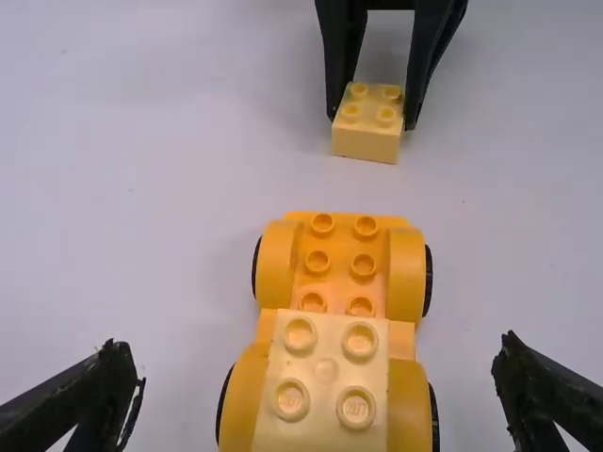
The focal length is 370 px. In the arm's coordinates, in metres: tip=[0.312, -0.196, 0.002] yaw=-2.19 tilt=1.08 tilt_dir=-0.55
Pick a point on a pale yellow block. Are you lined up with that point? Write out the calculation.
Pale yellow block: pixel (326, 372)
Spot straight below the gripper: (312, 365)
Offset right in the image ≈ 0.004 m
Offset up in the image ≈ -0.002 m
Image right, in the arm's axes = (cos(yaw), sin(yaw)) = (cos(-2.19), sin(-2.19)) = (-0.580, -0.814)
Image up, in the arm's axes = (-sin(yaw), cos(yaw)) = (0.814, -0.580)
Move = offset right × image right + offset up × image up = 0.004 × (-0.580, -0.814) + (-0.002) × (0.814, -0.580) = (-0.004, -0.002) m
Target = tip + move = (0.312, -0.196) + (-0.004, -0.002) = (0.308, -0.198) m
Length of the move = √((-0.004)² + (-0.002)²) = 0.004 m
Lined up (within 0.02 m)? 0.004 < 0.02, so yes
